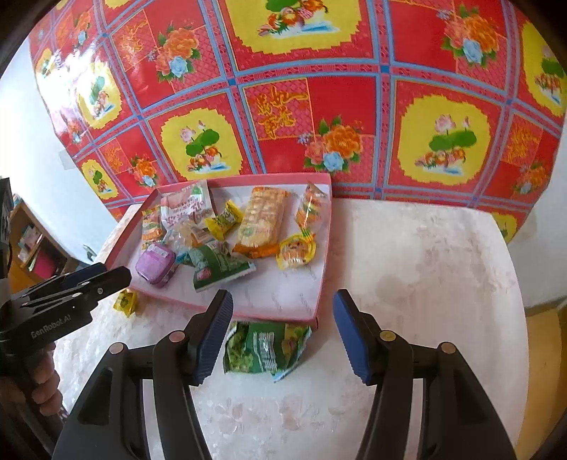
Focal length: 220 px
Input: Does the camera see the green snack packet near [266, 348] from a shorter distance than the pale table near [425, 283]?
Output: yep
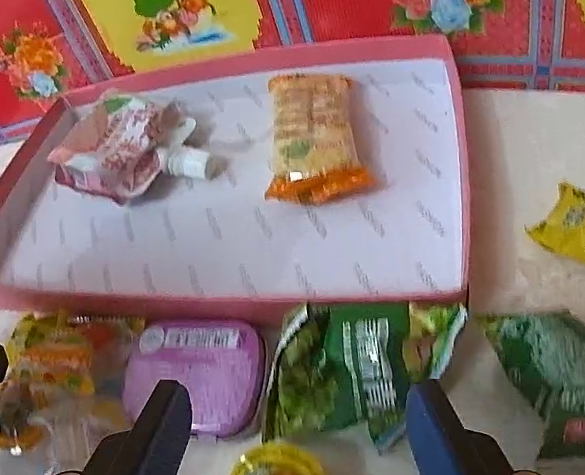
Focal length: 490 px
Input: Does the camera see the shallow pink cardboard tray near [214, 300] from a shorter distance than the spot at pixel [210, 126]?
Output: yep
